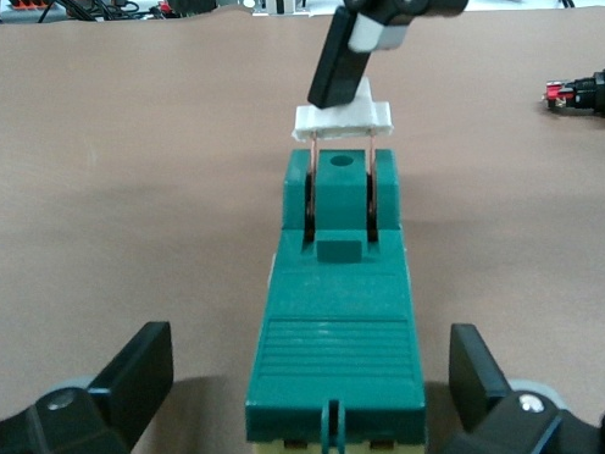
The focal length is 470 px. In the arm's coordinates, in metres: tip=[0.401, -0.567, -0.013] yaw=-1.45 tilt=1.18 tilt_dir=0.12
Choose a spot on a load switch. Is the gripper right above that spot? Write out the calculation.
Load switch: pixel (337, 326)
Going straight down, the gripper lands at: (310, 350)
Error right in the image ≈ 0.010 m
Error up in the image ≈ -0.023 m (measured in the arm's xy plane; from this camera angle, the point appears above the landing spot)
Image right, in the arm's axes = (cos(yaw), sin(yaw)) = (cos(-1.45), sin(-1.45)) = (0.121, -0.993)
Image up, in the arm's axes = (-sin(yaw), cos(yaw)) = (0.993, 0.121)
Move = error right · image right + error up · image up = 0.010 · (0.121, -0.993) + (-0.023) · (0.993, 0.121) = (-0.022, -0.013) m
New position = tip + move = (0.401, -0.567) + (-0.022, -0.013) = (0.379, -0.580) m
Distance to move = √((-0.022)² + (-0.013)²) = 0.026 m
Lined up (within 0.02 m)? 0.026 ≥ 0.02, so no
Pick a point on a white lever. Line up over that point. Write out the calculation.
White lever: pixel (339, 121)
Going straight down, the gripper lands at: (310, 350)
Error right in the image ≈ 0.012 m
Error up in the image ≈ 0.064 m
Image right, in the arm's axes = (cos(yaw), sin(yaw)) = (cos(-1.45), sin(-1.45)) = (0.121, -0.993)
Image up, in the arm's axes = (-sin(yaw), cos(yaw)) = (0.993, 0.121)
Move = error right · image right + error up · image up = 0.012 · (0.121, -0.993) + 0.064 · (0.993, 0.121) = (0.065, -0.004) m
New position = tip + move = (0.401, -0.567) + (0.065, -0.004) = (0.466, -0.571) m
Distance to move = √(0.065² + (-0.004)²) = 0.065 m
Lined up before the move (within 0.02 m)? 0.065 ≥ 0.02, so no
